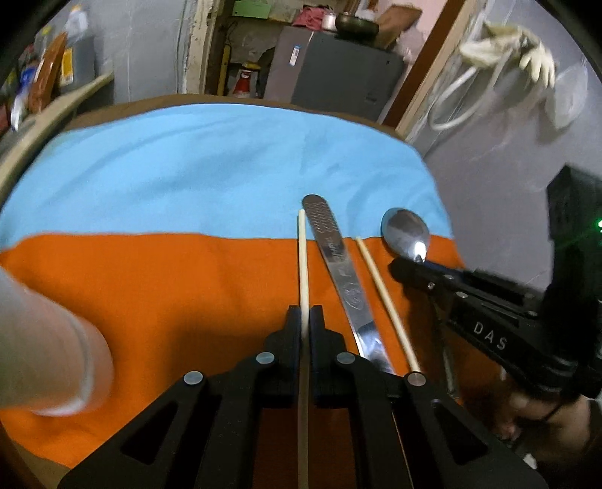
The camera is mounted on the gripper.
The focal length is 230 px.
How far apart are point <183, 371> and the orange cloth located at <151, 286> in real space, point to point? A rough figure will do. Reply in plain English. Estimated: 0.05 metres.
So which is further, the knife located at <335, 248> or the orange cloth located at <151, 286>? Reply in plain English. The knife.
how far between the knife located at <335, 248> and point <160, 90>
A rough figure will do. Reply in plain English. My estimate is 0.62 metres.
Please tell me the depth of point <411, 151> as seen from the camera. A rough figure will do. Reply in plain English. 0.27 metres.
How far back from the lens is point <160, 90>? A rough figure will do. Reply in plain English. Somewhere near 0.40 metres.
What's the camera's distance to point <292, 361>? A rough figure will do. Reply in plain English. The camera is 0.08 metres from point <292, 361>.
Work out how much farther point <267, 148> lies from the camera than point <188, 221> does. A rough figure will do. Reply in plain English. Just about 0.05 metres.
How distant is point <267, 148> from point <411, 151>? A rough figure will do. Reply in plain English. Approximately 0.21 metres.
